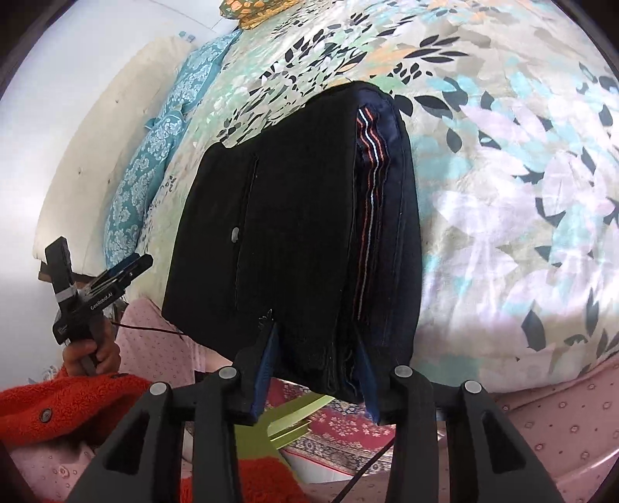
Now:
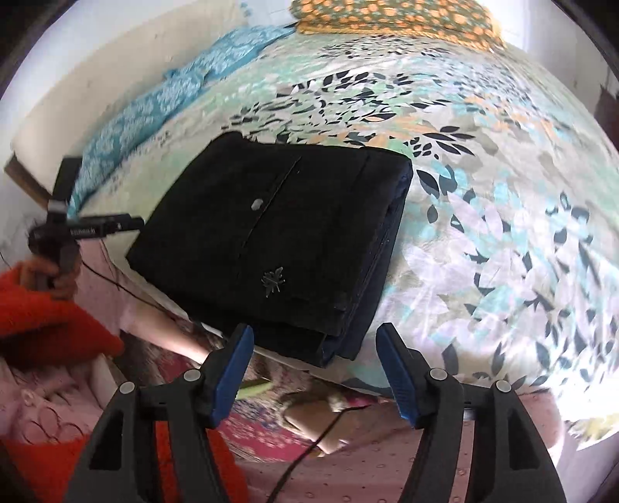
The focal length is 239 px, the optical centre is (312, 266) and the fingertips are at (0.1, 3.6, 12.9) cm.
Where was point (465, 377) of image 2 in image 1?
[555, 348]
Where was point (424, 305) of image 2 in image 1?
[483, 269]
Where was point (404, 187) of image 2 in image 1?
[391, 124]
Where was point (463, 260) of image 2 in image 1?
[514, 186]
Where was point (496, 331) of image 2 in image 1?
[583, 274]
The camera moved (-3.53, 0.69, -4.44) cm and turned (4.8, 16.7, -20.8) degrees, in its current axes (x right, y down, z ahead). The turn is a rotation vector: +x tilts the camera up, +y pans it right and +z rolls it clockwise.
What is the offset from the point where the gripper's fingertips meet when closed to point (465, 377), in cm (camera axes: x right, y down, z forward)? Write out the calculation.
Same point in image 1: (555, 348)
Lens distortion: too large to triangulate
Estimated depth ≈ 14.4 cm
Right of the camera ≈ 12.0 cm
Down from the camera ≈ 8.8 cm
From the fingertips = (right, down, depth) - fingertips = (12.0, 8.8, 14.4) - (0.1, 3.6, 12.9) = (11.9, 5.2, 1.5) cm
Between the fingers? no
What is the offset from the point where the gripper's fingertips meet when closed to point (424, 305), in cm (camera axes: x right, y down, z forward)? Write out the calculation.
Same point in image 1: (483, 269)
Lens distortion: too large to triangulate
Estimated depth ≈ 16.9 cm
Right of the camera ≈ 8.7 cm
Down from the camera ≈ 3.1 cm
From the fingertips = (right, down, depth) - fingertips = (8.7, 3.1, 16.9) - (0.1, 3.6, 12.9) = (8.6, -0.5, 4.0) cm
Between the fingers? no
